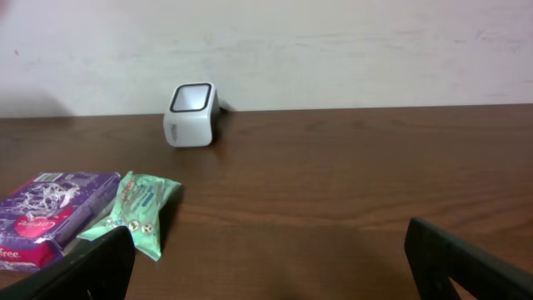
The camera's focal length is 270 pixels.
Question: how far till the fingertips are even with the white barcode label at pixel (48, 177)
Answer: roughly 22.5 cm

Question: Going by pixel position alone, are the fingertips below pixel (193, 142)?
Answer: yes

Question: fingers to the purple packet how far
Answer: roughly 30.9 cm

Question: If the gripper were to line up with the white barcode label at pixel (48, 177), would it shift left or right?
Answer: left

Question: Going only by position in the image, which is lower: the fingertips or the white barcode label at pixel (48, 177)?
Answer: the fingertips

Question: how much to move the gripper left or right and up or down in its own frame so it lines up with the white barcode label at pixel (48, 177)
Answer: 28.0 cm left, 10.7 cm down

